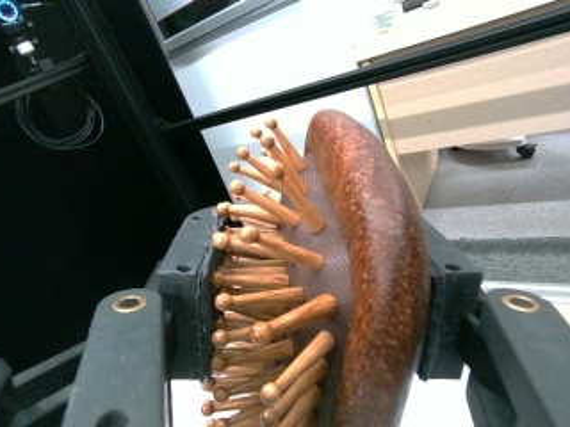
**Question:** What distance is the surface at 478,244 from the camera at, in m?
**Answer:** 1.33 m

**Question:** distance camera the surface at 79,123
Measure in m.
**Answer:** 1.32 m

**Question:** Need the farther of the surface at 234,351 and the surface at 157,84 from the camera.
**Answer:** the surface at 157,84

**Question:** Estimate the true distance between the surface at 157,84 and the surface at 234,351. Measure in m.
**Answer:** 1.38 m

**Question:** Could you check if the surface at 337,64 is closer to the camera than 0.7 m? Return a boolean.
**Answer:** false

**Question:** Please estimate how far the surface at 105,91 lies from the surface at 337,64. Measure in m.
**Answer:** 0.80 m

